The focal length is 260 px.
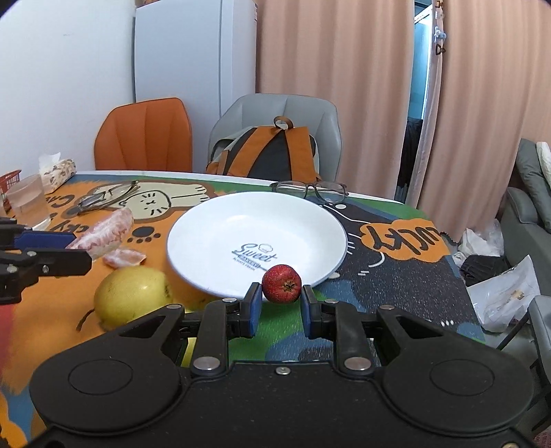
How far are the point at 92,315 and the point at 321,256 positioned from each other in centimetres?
26.6

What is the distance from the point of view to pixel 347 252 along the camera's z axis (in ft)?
1.068

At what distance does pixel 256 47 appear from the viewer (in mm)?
1202

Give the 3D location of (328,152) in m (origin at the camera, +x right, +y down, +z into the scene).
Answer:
(0.137, -0.226, 0.743)

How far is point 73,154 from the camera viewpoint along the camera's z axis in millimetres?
750

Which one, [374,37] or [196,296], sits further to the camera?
[374,37]

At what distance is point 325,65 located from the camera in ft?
4.000

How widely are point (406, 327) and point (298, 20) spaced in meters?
1.571

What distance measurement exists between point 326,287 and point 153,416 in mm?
249

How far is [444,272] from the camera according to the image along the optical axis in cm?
29.1

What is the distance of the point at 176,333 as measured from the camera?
7.6 cm

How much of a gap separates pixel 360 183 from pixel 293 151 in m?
0.908

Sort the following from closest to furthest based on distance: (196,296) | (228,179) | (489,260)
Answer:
(196,296) → (228,179) → (489,260)

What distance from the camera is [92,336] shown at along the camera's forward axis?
18.5cm

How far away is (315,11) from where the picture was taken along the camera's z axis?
1.050m

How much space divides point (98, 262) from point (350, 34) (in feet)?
4.956

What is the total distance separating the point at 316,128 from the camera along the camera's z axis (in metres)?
0.776

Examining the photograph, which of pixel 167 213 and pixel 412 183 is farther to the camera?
pixel 412 183

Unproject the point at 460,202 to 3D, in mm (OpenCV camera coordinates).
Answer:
(1208, -166, 1430)

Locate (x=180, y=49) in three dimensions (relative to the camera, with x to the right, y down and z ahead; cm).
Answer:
(-45.4, -79.2, 87.7)

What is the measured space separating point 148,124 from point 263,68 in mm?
731

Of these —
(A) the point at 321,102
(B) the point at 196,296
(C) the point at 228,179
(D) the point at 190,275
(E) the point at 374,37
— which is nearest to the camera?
(D) the point at 190,275
